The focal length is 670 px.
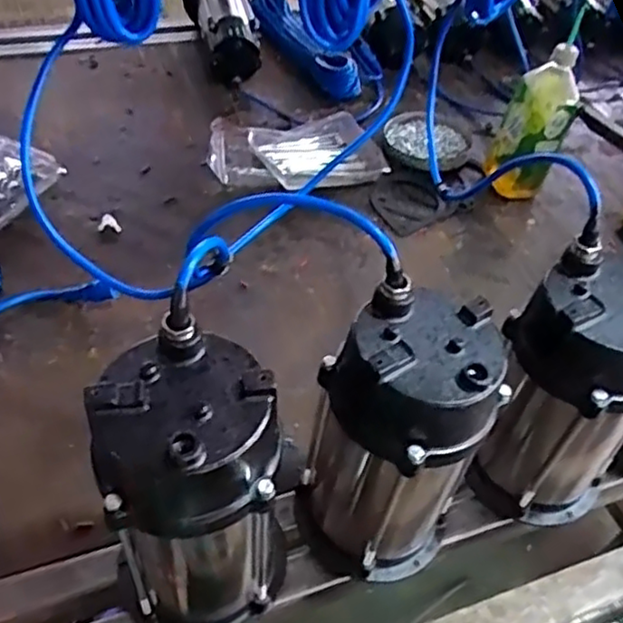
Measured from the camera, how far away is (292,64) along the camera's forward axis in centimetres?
110.6

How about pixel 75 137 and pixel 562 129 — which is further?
pixel 75 137

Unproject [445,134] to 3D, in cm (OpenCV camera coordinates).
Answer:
(21.2, -27.9, 105.2)

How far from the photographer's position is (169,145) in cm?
100.8

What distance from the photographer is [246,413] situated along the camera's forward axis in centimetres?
41.3

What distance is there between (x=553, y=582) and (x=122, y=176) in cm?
74.5

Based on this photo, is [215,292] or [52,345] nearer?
[52,345]

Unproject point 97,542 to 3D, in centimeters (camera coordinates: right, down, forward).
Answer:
(-19.4, 21.0, 60.4)

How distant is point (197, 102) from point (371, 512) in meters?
0.77

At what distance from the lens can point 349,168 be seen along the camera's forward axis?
37.93 inches

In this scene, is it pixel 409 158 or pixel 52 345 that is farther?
pixel 409 158

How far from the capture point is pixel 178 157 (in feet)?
3.21

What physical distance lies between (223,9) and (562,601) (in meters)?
0.99

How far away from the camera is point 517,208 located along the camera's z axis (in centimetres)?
97.2

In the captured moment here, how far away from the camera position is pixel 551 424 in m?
0.57

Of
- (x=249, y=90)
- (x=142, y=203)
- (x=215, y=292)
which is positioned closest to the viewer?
(x=215, y=292)

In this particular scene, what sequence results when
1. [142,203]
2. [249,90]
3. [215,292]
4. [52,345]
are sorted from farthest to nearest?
[249,90] → [142,203] → [215,292] → [52,345]

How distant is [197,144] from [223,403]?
656mm

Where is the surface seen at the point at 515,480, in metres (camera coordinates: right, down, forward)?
(0.193, 0.160, 0.632)

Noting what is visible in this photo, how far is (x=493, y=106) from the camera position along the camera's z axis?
3.754 feet

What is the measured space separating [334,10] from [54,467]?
0.50 meters

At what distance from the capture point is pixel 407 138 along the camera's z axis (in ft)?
3.41

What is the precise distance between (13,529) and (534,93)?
2.648 feet
